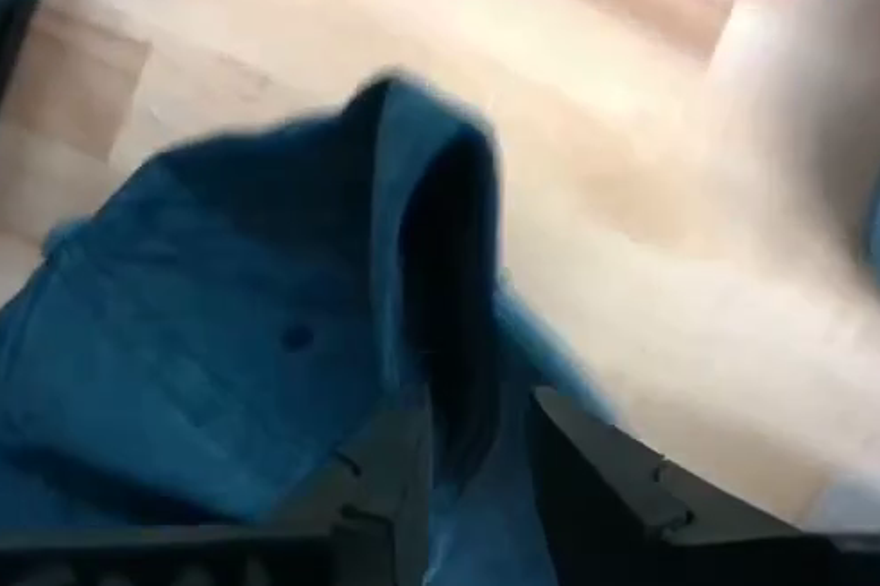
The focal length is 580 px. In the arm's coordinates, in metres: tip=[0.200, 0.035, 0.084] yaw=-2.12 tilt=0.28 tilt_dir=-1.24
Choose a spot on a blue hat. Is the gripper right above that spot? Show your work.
Blue hat: at (196, 357)
Where the gripper would land: (426, 344)
Error right in the image ≈ -0.071 m
Error up in the image ≈ -0.005 m
Image right, in the arm's axes = (cos(yaw), sin(yaw)) = (cos(-2.12), sin(-2.12)) = (-0.522, -0.853)
Image up, in the arm's axes = (-sin(yaw), cos(yaw)) = (0.853, -0.522)
Move = error right × image right + error up × image up = -0.071 × (-0.522, -0.853) + (-0.005) × (0.853, -0.522) = (0.033, 0.063) m
New position = tip + move = (0.200, 0.035) + (0.033, 0.063) = (0.233, 0.098) m
Length of the move = √(0.033² + 0.063²) = 0.071 m
Lined up (within 0.02 m)? 0.071 ≥ 0.02, so no
